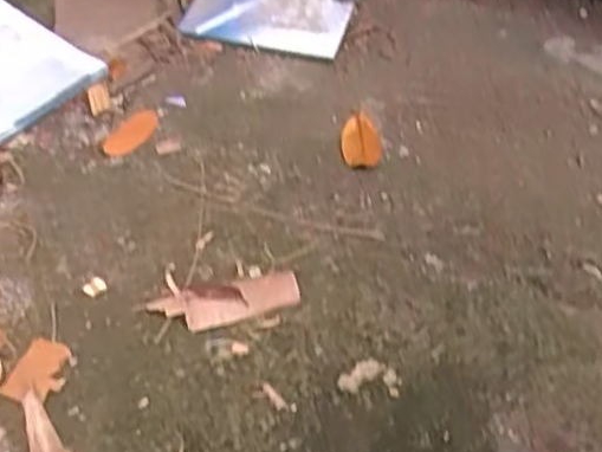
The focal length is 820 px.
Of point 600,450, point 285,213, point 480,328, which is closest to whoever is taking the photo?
point 600,450

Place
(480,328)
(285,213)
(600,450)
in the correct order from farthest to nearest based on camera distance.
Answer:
(285,213), (480,328), (600,450)

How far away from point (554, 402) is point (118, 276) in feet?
2.17

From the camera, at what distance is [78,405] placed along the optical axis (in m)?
1.09

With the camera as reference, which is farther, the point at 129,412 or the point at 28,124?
the point at 28,124

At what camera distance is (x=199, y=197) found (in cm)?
136.3

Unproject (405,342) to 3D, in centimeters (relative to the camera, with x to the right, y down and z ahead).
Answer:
(14.8, 16.6, 116.1)

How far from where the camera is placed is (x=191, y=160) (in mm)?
1415

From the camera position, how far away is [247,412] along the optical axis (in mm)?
1084

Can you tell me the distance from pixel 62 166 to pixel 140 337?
1.334ft

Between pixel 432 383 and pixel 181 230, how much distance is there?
468 millimetres

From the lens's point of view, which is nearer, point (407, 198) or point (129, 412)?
point (129, 412)

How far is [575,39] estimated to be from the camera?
5.514 ft

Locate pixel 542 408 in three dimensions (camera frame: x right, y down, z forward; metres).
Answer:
(0.320, 0.243, 1.083)

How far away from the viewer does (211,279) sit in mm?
1233

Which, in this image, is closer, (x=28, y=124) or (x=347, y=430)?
(x=347, y=430)

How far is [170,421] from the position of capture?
108.1cm

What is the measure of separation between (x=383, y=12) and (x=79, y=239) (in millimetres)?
830

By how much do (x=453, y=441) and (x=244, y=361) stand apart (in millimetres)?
303

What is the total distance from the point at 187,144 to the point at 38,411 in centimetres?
55.5

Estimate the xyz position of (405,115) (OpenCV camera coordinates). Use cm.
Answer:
(19.0, -20.2, 150.7)

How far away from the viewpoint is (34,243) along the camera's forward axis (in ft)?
4.25

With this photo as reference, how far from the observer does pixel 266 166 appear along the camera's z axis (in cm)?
140.3
